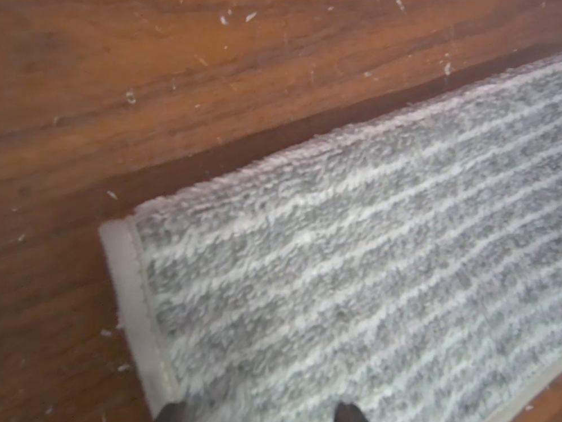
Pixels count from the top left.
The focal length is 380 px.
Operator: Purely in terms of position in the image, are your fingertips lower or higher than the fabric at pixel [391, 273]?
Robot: In the image, the fingertips appear lower than the fabric at pixel [391, 273].
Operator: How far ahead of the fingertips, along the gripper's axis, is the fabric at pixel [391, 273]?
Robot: 2.0 in forward.
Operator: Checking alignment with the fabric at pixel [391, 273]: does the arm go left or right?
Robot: Right, no doubt.
